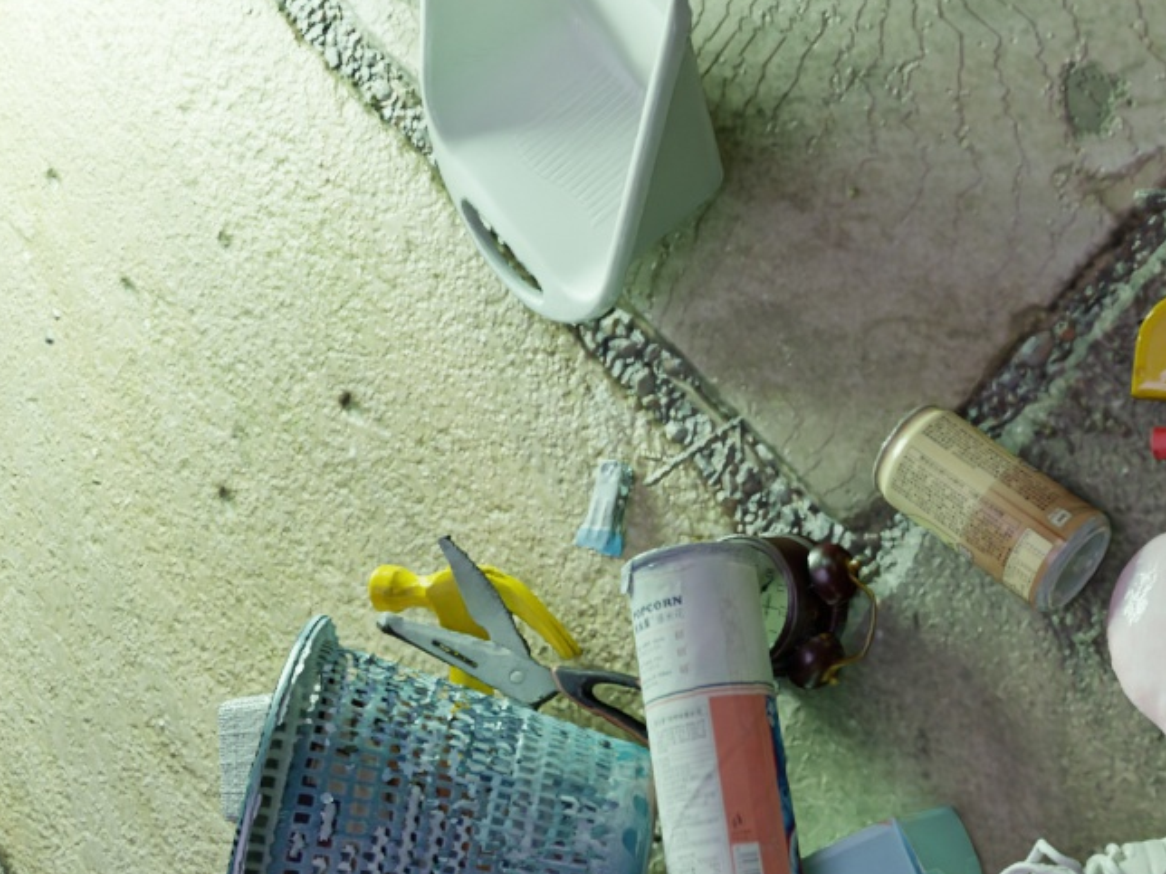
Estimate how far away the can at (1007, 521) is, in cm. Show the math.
Endpoints: (888, 436), (1091, 575)
Physical size ~ 12.6 cm
Apparent size = sqrt((1091 - 888)**2 + (575 - 436)**2) = 246 px
Focal length ~ 1660 px
Depth = focal length * physical size / apparent size = 1660 * 12.6 / 246 = 85.0 cm
